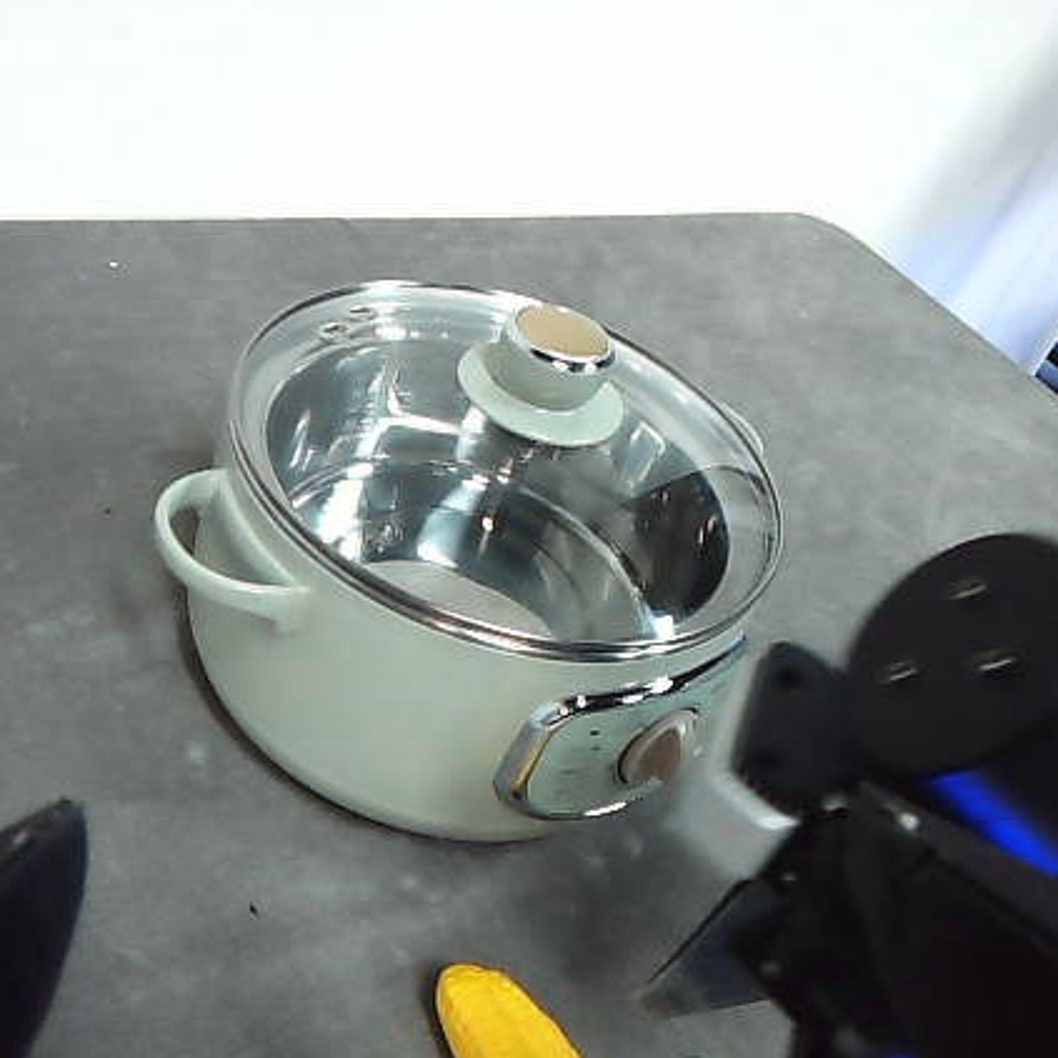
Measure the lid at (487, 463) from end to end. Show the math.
Physical span ≈ 23.5 cm
Endpoints: (235, 379), (776, 560)
Apparent span = sqrt((776 - 235)^2 + (560 - 379)^2) = 570 px
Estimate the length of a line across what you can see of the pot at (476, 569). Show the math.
Physical span ≈ 21.6 cm
Endpoints: (330, 796), (601, 329)
Apparent span = sqrt((601 - 330)^2 + (796 - 329)^2) = 540 px
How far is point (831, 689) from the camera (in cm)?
27.7
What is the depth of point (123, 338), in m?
0.686
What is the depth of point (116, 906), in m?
0.432
